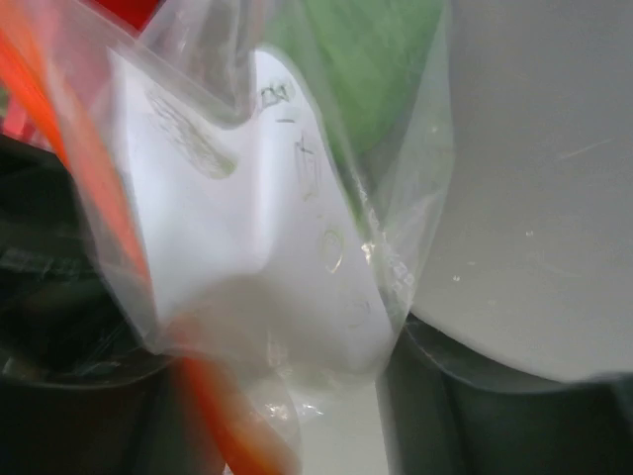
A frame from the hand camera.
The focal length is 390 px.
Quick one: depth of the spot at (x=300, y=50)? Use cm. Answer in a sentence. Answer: In this image, the depth of the spot at (x=300, y=50) is roughly 22.0 centimetres.
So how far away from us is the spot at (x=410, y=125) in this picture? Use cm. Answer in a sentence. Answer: In camera coordinates, the spot at (x=410, y=125) has a depth of 21.6 centimetres.
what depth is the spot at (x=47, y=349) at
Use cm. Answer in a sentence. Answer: The camera is separated from the spot at (x=47, y=349) by 11.8 centimetres.
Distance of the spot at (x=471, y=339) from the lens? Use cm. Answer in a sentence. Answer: The estimated depth of the spot at (x=471, y=339) from the camera is 24.0 centimetres.
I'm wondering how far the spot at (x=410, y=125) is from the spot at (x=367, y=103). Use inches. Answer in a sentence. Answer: In the real scene, the spot at (x=367, y=103) and the spot at (x=410, y=125) are separated by 1.1 inches, point to point.
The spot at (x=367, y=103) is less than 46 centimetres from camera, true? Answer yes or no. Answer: Yes
